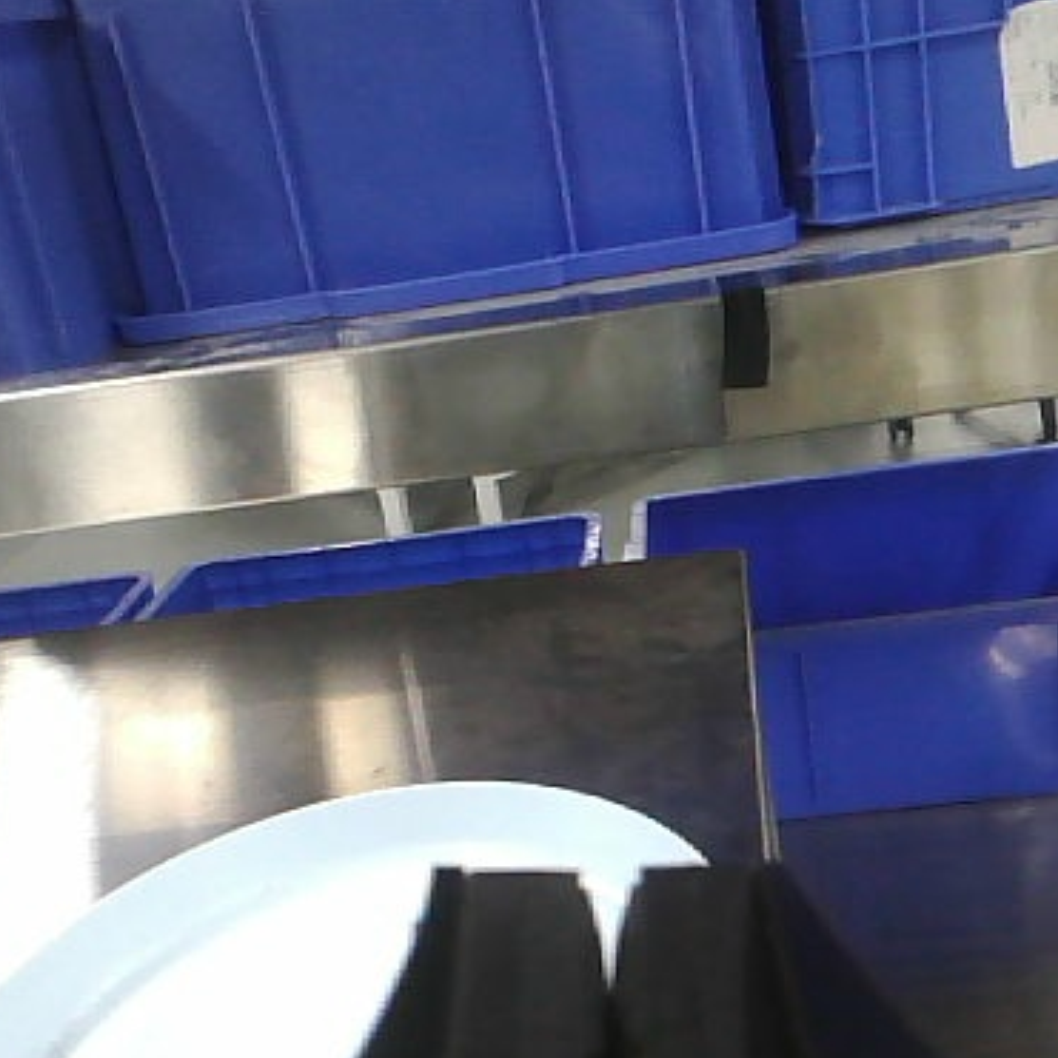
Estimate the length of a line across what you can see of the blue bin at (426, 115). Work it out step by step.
Physical span ~ 32.8 cm
Edge pixels: (115, 163), (761, 65)
Apparent span = sqrt((761 - 115)**2 + (163 - 65)**2) = 653 px
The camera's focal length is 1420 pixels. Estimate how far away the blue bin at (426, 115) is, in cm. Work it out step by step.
Distance = focal length * physical span / apparent span = 1420 * 32.8 / 653 = 71.3 cm
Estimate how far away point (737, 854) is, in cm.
38.1
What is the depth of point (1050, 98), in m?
0.70
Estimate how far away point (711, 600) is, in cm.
53.7
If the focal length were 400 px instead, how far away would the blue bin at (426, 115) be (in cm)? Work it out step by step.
Distance = focal length * physical span / apparent span = 400 * 32.8 / 653 = 20.1 cm
